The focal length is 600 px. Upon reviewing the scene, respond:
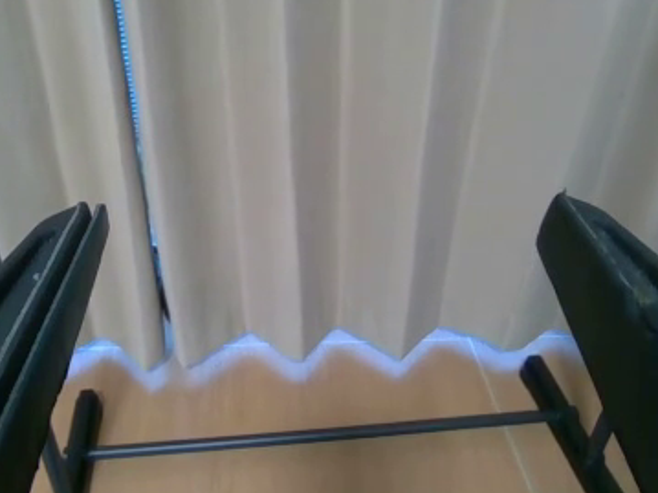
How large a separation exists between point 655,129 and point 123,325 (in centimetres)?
83.3

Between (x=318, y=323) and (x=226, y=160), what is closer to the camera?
(x=226, y=160)

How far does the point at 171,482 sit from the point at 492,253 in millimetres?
594

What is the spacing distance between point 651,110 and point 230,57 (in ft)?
1.832

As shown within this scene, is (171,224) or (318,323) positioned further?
(318,323)

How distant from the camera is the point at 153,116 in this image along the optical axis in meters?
0.728

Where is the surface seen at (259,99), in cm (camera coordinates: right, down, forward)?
(-9.0, -18.7, 75.4)

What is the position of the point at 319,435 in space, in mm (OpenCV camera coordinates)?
(-17, 286, 916)

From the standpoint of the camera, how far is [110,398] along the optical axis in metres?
0.967

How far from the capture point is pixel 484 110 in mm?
840

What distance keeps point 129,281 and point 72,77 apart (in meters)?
0.311

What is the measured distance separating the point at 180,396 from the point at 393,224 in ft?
1.481

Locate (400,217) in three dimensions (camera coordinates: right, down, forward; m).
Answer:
(0.099, -0.044, 0.872)

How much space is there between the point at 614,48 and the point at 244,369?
723mm

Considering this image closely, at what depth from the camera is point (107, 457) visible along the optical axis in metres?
0.865

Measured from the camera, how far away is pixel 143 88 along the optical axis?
27.59 inches

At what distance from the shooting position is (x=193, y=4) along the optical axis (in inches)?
27.39

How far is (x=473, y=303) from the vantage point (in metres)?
1.029

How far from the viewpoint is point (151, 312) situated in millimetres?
927

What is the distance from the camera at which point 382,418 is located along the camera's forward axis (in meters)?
0.964
